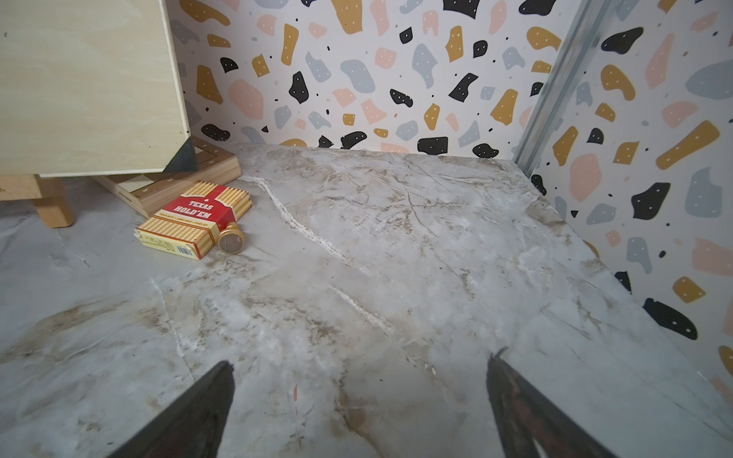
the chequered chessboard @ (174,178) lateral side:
left
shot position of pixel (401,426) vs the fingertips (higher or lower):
lower
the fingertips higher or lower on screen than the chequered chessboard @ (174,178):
lower
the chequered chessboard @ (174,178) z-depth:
29 cm
